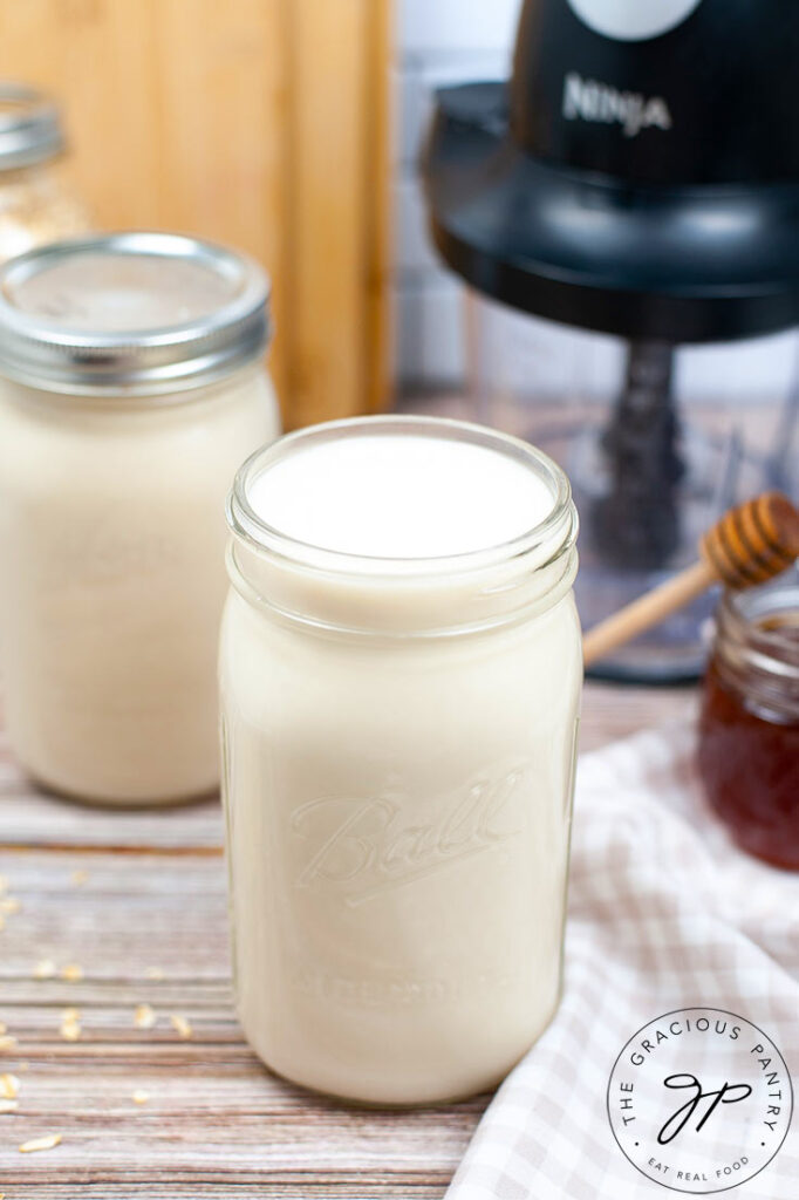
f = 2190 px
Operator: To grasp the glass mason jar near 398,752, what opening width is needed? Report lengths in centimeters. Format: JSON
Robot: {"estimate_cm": 9.1}
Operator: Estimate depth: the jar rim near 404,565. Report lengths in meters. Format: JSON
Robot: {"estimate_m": 0.539}
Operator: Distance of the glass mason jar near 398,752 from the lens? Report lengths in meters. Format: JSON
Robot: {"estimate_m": 0.554}
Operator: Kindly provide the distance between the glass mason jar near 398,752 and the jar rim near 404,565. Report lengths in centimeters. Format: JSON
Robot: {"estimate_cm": 4.9}
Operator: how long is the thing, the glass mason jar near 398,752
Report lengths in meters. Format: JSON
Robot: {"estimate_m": 0.179}
